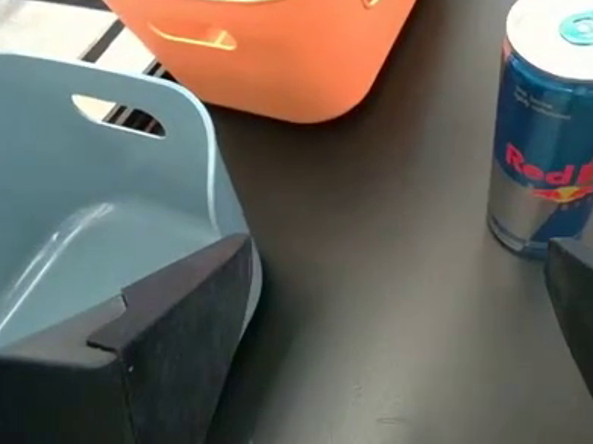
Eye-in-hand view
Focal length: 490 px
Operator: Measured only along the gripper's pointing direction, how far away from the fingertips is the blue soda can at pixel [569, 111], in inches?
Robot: 2.7
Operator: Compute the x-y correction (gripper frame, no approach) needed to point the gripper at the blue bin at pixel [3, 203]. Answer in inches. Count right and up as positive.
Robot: [-8.6, -2.2]
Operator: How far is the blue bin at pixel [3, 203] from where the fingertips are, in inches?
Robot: 11.0
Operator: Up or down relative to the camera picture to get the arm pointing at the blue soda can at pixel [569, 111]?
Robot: up
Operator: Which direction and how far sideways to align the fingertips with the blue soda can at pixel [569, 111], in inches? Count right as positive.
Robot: 2.5
